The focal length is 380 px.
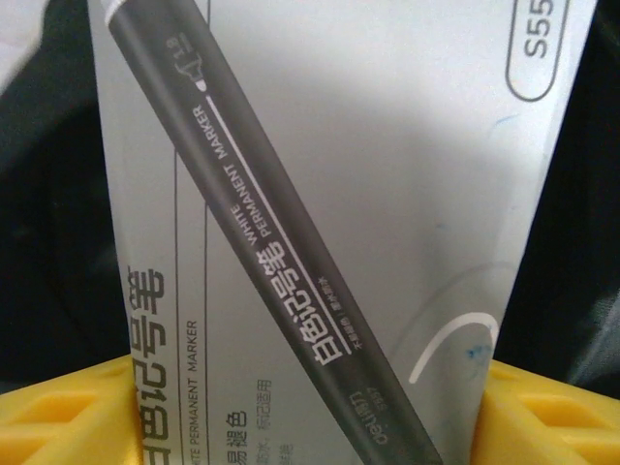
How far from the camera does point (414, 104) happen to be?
6.3 centimetres

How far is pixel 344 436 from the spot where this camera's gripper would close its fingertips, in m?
0.020

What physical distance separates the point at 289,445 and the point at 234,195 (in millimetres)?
52

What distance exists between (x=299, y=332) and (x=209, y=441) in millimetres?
30

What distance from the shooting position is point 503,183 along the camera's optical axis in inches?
2.62

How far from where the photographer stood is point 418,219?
6.7 centimetres

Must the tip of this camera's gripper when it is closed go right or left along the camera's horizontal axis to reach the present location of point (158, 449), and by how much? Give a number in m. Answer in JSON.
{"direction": "left", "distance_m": 0.030}

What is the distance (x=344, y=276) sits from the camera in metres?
0.069

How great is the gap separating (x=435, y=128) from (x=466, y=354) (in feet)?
0.142

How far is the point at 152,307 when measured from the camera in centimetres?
7.1

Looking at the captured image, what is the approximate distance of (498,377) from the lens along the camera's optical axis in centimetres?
7.9

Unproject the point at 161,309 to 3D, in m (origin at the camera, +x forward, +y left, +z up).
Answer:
(0.071, 0.027, -0.014)

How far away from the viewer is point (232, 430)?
76 mm

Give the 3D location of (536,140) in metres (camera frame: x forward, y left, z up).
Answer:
(0.064, -0.040, 0.016)

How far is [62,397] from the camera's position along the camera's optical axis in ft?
0.235

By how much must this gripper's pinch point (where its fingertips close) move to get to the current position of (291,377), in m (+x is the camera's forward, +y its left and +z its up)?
(-0.021, 0.003, 0.007)

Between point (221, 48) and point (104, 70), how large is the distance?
0.021 metres

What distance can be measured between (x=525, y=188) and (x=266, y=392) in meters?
0.061

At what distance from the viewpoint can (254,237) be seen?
0.067 m

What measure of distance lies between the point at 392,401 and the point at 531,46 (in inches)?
2.66

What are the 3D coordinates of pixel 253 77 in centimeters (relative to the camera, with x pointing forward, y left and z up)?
(6.1, 0.8, 2.5)
